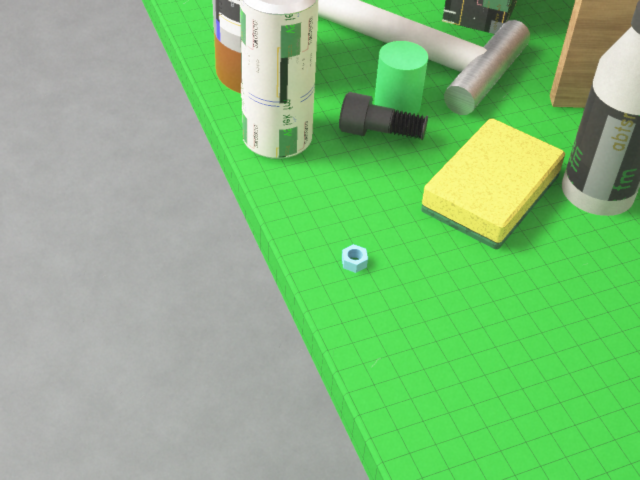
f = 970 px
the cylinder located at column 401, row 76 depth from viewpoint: 0.73 m.
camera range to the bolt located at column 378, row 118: 0.73 m.
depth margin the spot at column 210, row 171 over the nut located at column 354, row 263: 1.14 m.
